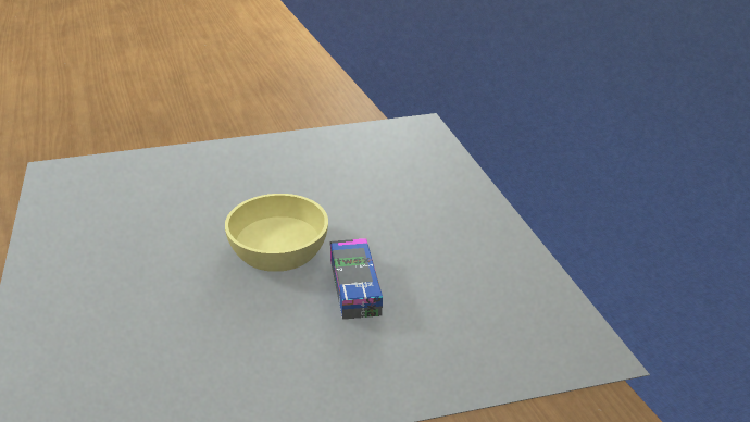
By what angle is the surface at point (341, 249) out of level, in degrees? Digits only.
0
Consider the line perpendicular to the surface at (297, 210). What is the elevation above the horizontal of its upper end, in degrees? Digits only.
18
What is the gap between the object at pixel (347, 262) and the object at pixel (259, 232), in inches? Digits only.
0.2
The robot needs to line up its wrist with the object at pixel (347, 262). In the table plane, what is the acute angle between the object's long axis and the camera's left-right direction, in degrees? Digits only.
80
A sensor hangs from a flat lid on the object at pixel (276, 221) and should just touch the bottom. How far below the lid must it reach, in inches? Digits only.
0.7
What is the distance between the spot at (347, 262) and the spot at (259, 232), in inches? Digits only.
3.6
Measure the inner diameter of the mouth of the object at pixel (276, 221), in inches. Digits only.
3.0
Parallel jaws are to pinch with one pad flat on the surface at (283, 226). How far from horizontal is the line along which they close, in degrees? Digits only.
90
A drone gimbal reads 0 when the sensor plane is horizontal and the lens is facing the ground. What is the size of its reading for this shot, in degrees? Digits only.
56
